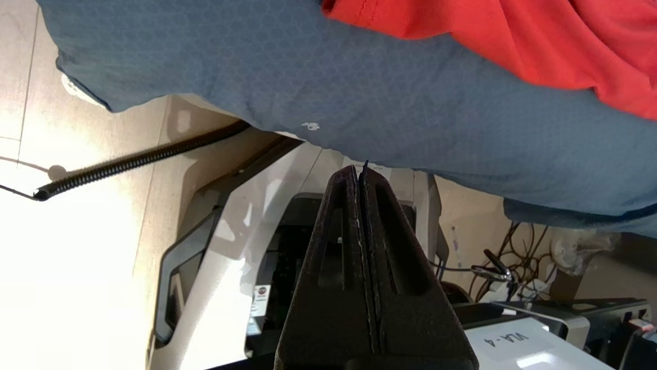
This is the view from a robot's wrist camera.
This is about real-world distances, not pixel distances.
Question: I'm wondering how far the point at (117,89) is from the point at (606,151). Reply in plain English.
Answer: A straight line from the point at (606,151) to the point at (117,89) would be 16.4 inches long.

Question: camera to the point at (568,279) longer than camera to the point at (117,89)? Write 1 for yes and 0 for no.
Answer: 1

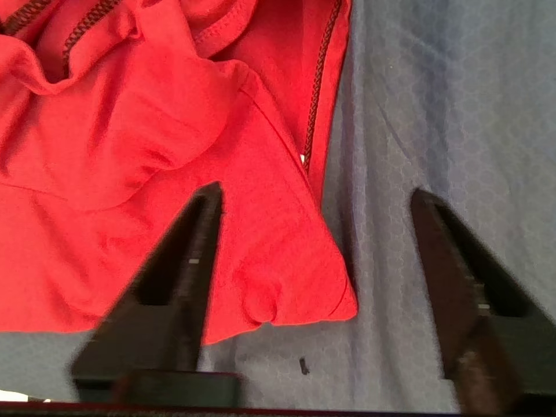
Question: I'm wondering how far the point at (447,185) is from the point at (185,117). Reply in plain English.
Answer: A straight line from the point at (185,117) to the point at (447,185) would be 4.9 inches long.

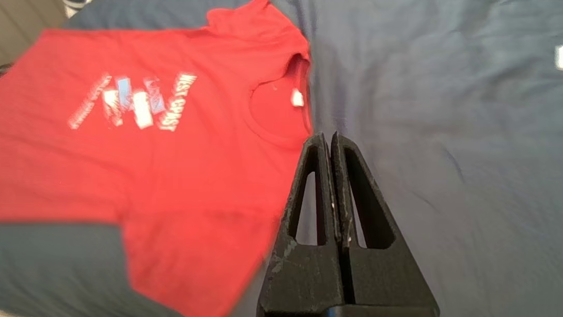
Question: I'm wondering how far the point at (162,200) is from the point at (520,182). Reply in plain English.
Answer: A straight line from the point at (520,182) to the point at (162,200) would be 17.3 inches long.

